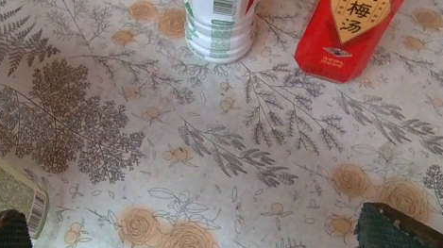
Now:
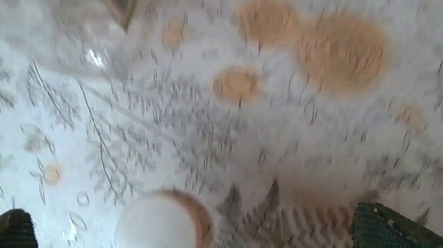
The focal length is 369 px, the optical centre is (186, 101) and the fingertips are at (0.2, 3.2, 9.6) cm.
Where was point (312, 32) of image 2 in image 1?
[167, 236]
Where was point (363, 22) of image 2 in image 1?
[201, 229]
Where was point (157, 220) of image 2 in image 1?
out of view
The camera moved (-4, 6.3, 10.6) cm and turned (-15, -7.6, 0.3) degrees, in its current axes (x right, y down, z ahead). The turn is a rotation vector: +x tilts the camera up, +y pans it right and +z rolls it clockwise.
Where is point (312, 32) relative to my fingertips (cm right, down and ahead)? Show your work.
Match in image 1: (167, 236)
Lens distortion: small
Without the rotation = (167, 236) rotated by (15, 7.6, -0.3) degrees = (216, 134)
Parallax in y = 134 - 32 = 102 px
Pixels from centre = 134 - 101 = 33 px
Depth = (focal length × move down - pixels from centre × move ahead) / parallax = (369 × 6.3 - 33 × 10.6) / 102 = (2324.7 - 349.8) / 102 = 1974.9 / 102 = 19.4 cm
Right of the camera = (x - centre x) × depth / focal length = (312 - 186) × 19.4 / 369 = 6.6 cm
Down from the camera = (y - centre y) × depth / focal length = (32 - 101) × 19.4 / 369 = -3.6 cm
Offset = (right, down, depth) - fingertips = (6.6, -3.6, 19.4) - (0.2, 3.2, 9.6) = (6.4, -6.8, 9.8) cm
Would the fingertips close on that exact spot? no
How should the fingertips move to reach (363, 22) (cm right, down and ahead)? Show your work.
Match in image 1: (201, 229)
Lens distortion: small
Without the rotation = (201, 229) rotated by (15, 7.6, -0.3) degrees = (249, 128)
Parallax in x = 249 - 363 = -114 px
Pixels from centre = 249 - 186 = 63 px
Depth = (focal length × move right - pixels from centre × move ahead) / parallax = (369 × (-4) - 63 × 10.6) / (-114) = (-1476 - 667.8) / (-114) = -2143.8 / (-114) = 18.8 cm
Right of the camera = (x - centre x) × depth / focal length = (363 - 186) × 18.8 / 369 = 9.0 cm
Down from the camera = (y - centre y) × depth / focal length = (22 - 101) × 18.8 / 369 = -4.0 cm
Offset = (right, down, depth) - fingertips = (9.0, -4.0, 18.8) - (0.2, 3.2, 9.6) = (8.8, -7.2, 9.2) cm
Would the fingertips close on that exact spot? no
